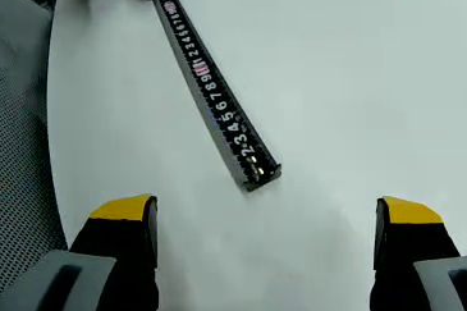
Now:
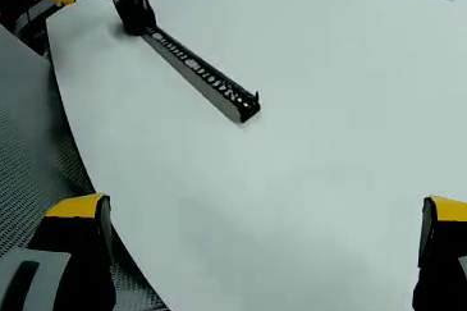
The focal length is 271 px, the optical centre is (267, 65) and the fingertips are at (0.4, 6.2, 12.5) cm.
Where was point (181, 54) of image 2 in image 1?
[184, 33]
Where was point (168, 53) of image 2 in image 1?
[174, 31]
